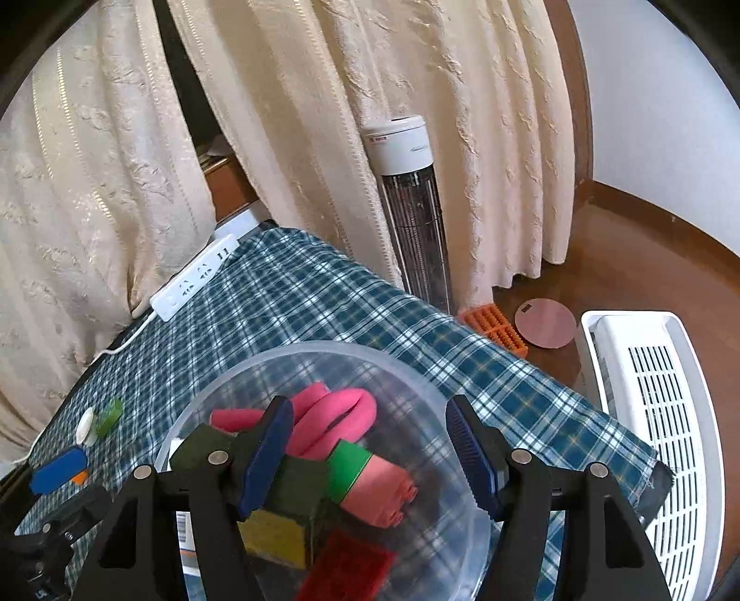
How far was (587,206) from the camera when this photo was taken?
5.073 ft

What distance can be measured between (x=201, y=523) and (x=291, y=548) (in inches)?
2.18

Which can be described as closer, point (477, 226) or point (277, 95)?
point (277, 95)

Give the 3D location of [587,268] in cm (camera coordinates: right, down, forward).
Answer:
(112.4, -30.2, 116.1)

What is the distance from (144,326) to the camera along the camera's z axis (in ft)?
1.18

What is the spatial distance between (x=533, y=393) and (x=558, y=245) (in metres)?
1.27

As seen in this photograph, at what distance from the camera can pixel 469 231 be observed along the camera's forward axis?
0.75m

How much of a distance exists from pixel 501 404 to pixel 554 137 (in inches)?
44.31

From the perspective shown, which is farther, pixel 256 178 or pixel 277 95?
pixel 256 178

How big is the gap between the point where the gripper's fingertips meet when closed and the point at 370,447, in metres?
0.05

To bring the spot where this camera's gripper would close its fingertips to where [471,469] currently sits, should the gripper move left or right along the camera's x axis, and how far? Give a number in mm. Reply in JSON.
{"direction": "right", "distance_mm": 31}

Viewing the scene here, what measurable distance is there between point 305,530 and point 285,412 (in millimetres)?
48

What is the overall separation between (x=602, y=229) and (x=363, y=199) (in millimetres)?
1812

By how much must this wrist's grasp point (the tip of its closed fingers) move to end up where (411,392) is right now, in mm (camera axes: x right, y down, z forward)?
(21, 0, 24)

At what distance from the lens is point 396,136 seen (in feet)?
1.34

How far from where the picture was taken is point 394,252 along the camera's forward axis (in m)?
0.56

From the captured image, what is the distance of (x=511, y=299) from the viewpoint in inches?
45.29

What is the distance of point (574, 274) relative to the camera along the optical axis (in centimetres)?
115.3

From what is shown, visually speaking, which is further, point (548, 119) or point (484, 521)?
point (548, 119)

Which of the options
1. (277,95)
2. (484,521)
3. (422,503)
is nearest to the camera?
(484,521)

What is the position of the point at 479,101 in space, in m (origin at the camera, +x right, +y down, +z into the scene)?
(0.287, -0.601, 0.547)

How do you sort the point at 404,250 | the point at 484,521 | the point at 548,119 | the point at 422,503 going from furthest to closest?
1. the point at 548,119
2. the point at 404,250
3. the point at 422,503
4. the point at 484,521

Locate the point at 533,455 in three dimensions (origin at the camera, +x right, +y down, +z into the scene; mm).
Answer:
(50, 40, 72)

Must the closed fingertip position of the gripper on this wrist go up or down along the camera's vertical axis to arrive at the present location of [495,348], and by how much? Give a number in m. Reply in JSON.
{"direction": "up", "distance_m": 0.020}

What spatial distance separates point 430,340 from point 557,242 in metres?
1.23

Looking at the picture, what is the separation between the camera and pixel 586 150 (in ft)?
4.44

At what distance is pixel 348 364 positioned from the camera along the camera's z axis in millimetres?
212
